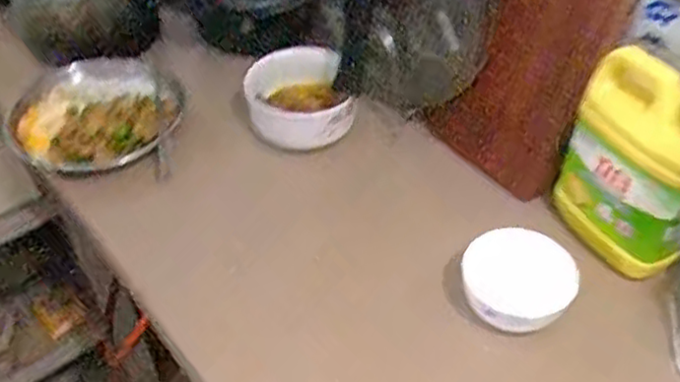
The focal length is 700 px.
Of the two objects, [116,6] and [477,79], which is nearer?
[477,79]

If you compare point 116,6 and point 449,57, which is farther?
point 116,6

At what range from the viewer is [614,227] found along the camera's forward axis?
2.325ft

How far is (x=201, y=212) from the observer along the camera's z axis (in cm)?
91.3

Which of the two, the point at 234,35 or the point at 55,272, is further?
the point at 55,272

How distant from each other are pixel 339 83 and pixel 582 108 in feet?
1.019

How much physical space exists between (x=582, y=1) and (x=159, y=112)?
512mm

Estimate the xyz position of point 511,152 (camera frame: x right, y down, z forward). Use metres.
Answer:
(0.198, -0.045, 0.808)

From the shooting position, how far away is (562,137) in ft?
2.525

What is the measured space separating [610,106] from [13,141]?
747 millimetres

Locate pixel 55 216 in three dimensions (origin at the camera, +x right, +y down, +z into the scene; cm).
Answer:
(-44.7, 4.0, 110.3)

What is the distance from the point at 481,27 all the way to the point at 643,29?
0.561 ft

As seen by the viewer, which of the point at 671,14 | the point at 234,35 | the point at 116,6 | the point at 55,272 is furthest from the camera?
the point at 55,272

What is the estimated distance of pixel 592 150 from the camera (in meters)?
0.712

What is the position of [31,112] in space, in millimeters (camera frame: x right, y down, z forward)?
(-386, -98, 876)

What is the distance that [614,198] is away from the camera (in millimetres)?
698

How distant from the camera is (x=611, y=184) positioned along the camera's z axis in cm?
70.1

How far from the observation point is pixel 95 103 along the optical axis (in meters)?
0.894

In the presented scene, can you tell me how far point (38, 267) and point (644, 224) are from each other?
0.915 m

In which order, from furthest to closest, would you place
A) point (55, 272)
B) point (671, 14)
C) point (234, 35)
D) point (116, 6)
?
point (55, 272) > point (234, 35) > point (116, 6) > point (671, 14)

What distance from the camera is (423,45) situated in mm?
846

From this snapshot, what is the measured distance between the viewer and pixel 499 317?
2.263ft

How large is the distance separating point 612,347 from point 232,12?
2.242 feet
